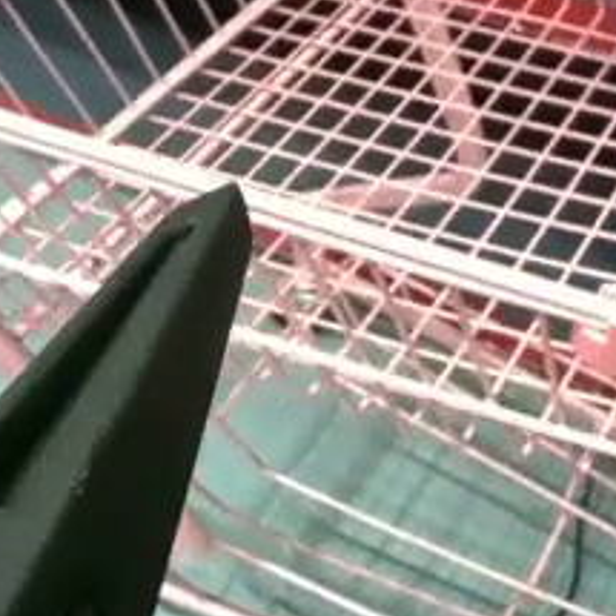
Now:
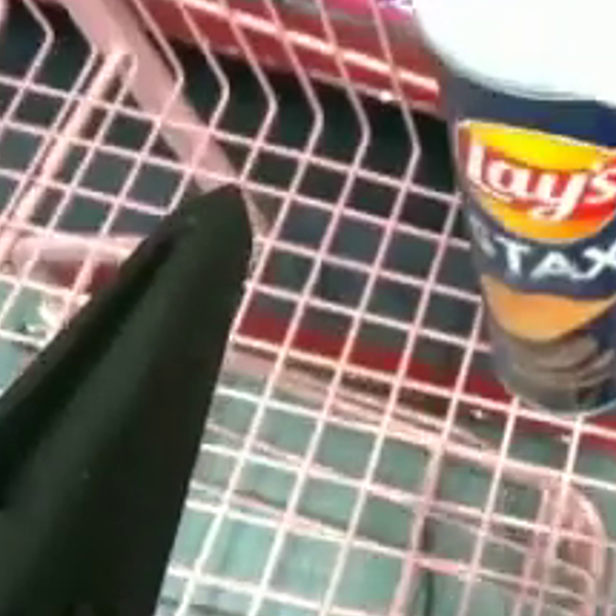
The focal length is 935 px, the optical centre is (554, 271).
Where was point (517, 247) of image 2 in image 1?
out of view
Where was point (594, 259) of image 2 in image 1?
out of view
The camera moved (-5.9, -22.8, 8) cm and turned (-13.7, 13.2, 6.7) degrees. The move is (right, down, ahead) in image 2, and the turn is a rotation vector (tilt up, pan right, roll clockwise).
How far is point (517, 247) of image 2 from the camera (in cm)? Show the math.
Match in image 1: out of view, so can't triangulate
Estimated depth ≈ 26.3 cm
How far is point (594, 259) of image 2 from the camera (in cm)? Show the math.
Match in image 1: out of view, so can't triangulate
Estimated depth ≈ 26.7 cm
